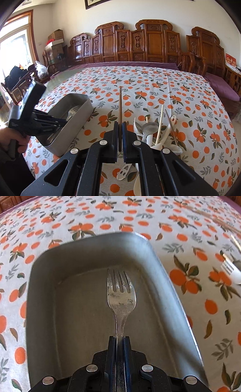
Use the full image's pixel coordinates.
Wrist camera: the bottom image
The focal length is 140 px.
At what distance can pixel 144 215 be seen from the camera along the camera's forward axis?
0.26 meters

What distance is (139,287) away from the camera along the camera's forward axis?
0.551 ft

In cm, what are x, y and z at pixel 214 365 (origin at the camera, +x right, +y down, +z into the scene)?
(10.7, 7.7, 11.9)

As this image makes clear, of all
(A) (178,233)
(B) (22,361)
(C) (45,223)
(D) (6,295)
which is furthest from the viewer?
(C) (45,223)

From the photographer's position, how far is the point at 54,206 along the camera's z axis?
324 mm

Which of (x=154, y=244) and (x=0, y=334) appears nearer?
(x=0, y=334)

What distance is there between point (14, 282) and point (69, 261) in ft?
0.39

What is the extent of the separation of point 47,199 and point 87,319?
0.48 m

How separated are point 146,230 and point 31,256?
209 mm

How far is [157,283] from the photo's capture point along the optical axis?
0.14 meters

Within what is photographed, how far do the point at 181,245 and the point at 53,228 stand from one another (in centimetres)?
25.1

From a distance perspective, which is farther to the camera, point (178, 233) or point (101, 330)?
point (178, 233)

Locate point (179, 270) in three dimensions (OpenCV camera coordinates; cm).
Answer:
(8.3, -3.4, 18.5)

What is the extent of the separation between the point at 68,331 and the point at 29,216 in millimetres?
389

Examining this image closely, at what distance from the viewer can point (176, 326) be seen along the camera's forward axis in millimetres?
111

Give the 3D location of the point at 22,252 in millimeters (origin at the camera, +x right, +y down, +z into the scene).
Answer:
(-190, -85, 221)

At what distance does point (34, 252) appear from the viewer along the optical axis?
21.6 cm

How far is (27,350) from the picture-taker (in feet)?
0.27

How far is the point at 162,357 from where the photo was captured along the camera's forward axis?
12.8 centimetres

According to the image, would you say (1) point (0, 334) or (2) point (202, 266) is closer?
(1) point (0, 334)

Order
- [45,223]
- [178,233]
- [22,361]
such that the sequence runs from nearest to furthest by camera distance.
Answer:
[22,361] < [178,233] < [45,223]

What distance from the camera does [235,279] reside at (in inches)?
7.01

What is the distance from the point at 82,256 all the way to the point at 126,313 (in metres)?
0.08
